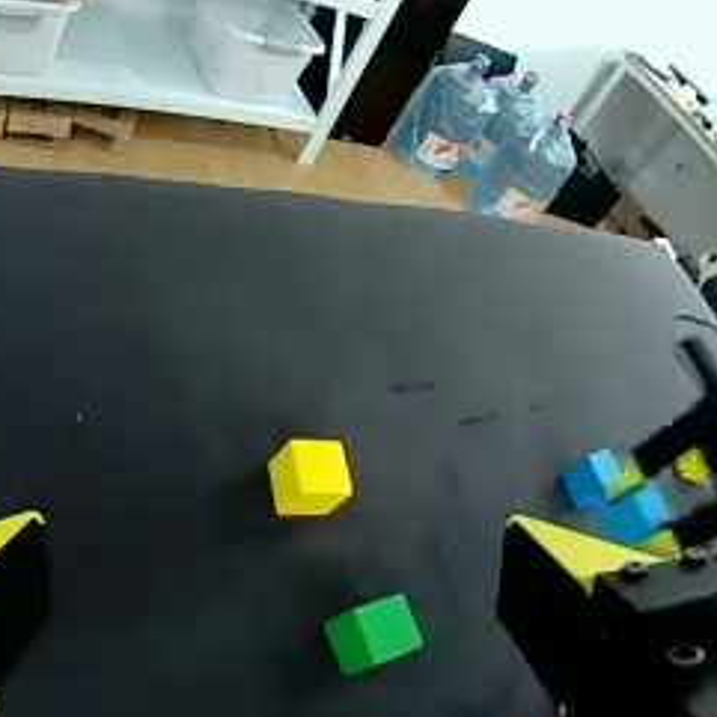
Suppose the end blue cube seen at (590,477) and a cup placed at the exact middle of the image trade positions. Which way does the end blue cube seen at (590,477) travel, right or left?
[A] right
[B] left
B
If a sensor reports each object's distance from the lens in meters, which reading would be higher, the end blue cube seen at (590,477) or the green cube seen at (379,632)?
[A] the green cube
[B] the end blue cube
B
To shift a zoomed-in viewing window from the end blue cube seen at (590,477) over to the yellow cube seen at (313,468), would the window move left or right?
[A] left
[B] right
A
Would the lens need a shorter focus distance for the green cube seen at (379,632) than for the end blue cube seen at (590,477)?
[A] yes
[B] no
A
